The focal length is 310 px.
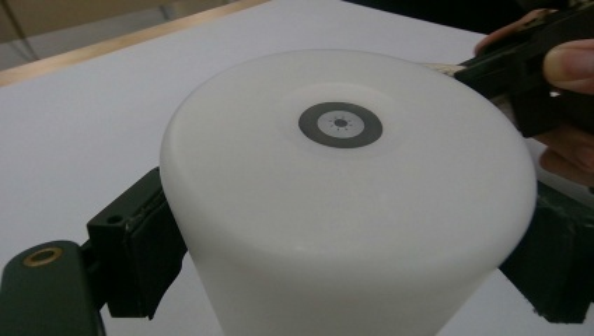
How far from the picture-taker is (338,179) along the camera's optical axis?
0.054 meters

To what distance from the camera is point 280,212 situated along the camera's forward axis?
0.163ft

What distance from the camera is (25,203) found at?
0.206m

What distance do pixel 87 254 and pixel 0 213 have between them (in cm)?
20.1

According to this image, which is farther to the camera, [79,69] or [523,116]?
[79,69]

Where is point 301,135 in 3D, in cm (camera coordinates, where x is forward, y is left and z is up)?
(6.2, -0.1, 0.7)

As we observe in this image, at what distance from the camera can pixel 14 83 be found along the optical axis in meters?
0.314

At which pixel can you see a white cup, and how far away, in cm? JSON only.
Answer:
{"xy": [343, 210], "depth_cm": 5.0}

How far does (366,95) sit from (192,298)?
0.486 feet

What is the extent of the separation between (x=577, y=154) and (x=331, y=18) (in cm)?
38.6

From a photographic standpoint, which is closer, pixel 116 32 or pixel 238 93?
pixel 238 93

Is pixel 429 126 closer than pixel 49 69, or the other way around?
pixel 429 126

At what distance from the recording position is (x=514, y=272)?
0.242ft

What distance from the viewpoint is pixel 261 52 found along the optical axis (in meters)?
0.379

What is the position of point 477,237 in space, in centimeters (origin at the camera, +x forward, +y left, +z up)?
(4.7, -2.8, -1.1)

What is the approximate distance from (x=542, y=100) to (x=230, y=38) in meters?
0.359

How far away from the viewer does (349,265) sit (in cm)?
4.4

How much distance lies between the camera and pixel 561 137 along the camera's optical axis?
0.173m
